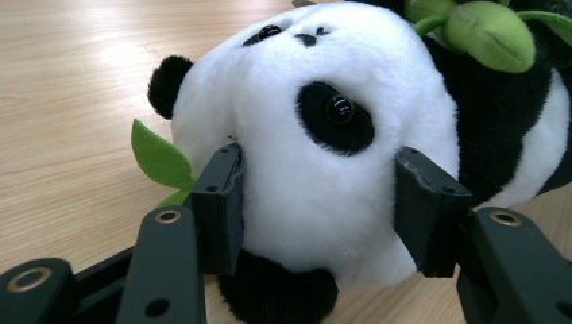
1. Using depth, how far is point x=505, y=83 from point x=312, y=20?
Just about 76 mm.
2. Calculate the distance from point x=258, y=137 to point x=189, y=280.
44 mm or so.
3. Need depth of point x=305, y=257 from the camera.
About 83 mm from the camera.
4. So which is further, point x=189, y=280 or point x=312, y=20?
My answer is point x=312, y=20.
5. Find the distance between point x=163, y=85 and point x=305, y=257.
It comes to 98 mm.
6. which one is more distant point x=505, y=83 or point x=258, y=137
Point x=505, y=83 is the more distant one.
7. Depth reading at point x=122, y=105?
Point x=122, y=105 sits about 203 mm away.
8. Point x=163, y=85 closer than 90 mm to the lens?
No
